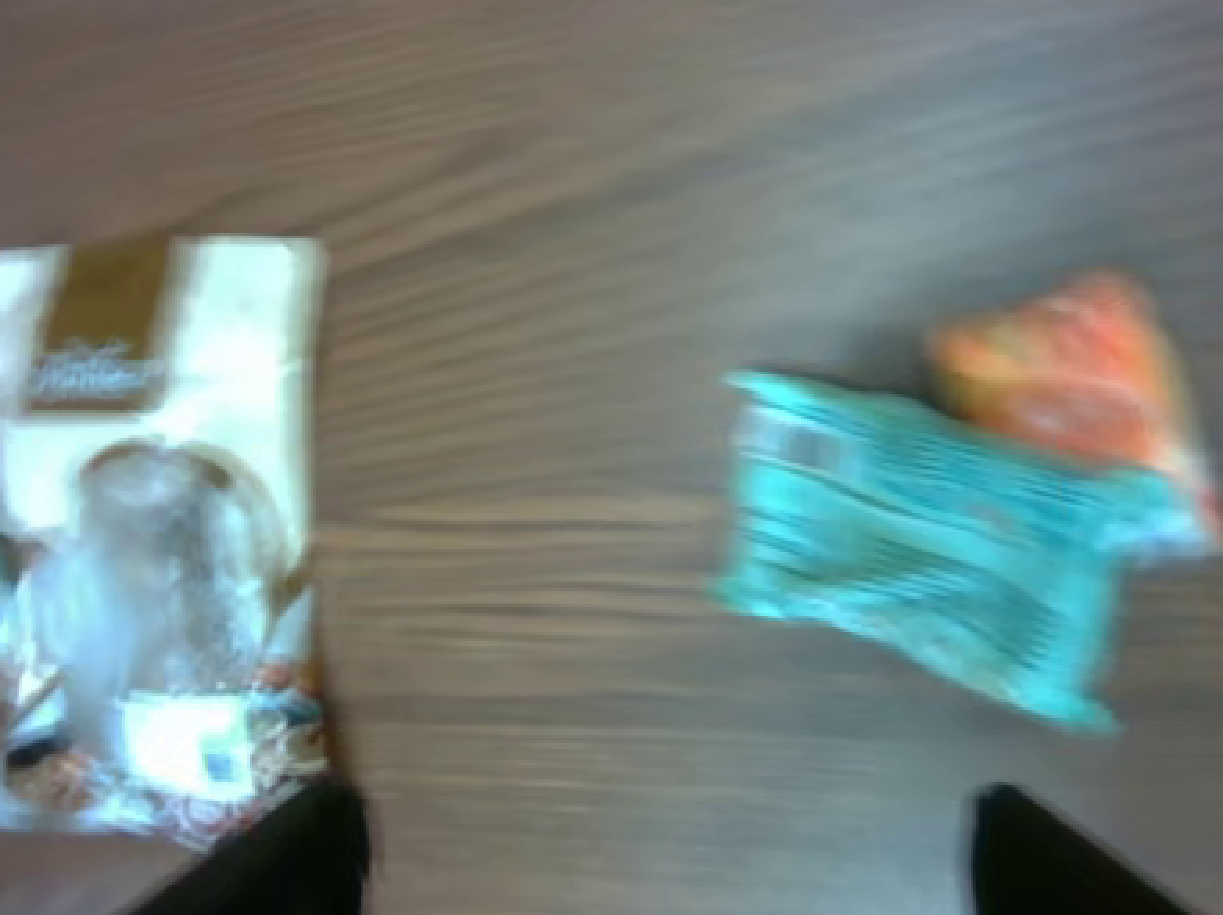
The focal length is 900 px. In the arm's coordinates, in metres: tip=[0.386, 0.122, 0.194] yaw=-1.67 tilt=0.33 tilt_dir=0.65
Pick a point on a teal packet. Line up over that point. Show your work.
Teal packet: pixel (927, 539)
Going straight down, the gripper lands at: (829, 506)
Offset right in the picture ≈ 0.028 m
Offset up in the picture ≈ -0.006 m
Picture right, in the arm's axes = (cos(yaw), sin(yaw)) = (cos(-1.67), sin(-1.67)) = (-0.099, -0.995)
Picture up, in the arm's axes = (-sin(yaw), cos(yaw)) = (0.995, -0.099)
Move = offset right × picture right + offset up × picture up = 0.028 × (-0.099, -0.995) + (-0.006) × (0.995, -0.099) = (-0.009, -0.027) m
Target = tip + move = (0.386, 0.122) + (-0.009, -0.027) = (0.377, 0.095) m
Distance to move = √((-0.009)² + (-0.027)²) = 0.028 m
Lined up before moving (within 0.02 m)? 0.028 ≥ 0.02, so no
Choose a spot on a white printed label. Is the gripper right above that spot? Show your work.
White printed label: pixel (187, 747)
Going straight down, the gripper lands at: (829, 506)
Offset right in the picture ≈ -0.229 m
Offset up in the picture ≈ -0.101 m
Picture right, in the arm's axes = (cos(yaw), sin(yaw)) = (cos(-1.67), sin(-1.67)) = (-0.099, -0.995)
Picture up, in the arm's axes = (-sin(yaw), cos(yaw)) = (0.995, -0.099)
Move = offset right × picture right + offset up × picture up = -0.229 × (-0.099, -0.995) + (-0.101) × (0.995, -0.099) = (-0.078, 0.238) m
Target = tip + move = (0.386, 0.122) + (-0.078, 0.238) = (0.308, 0.360) m
Distance to move = √((-0.078)² + 0.238²) = 0.250 m
Lined up (within 0.02 m)? 0.250 ≥ 0.02, so no
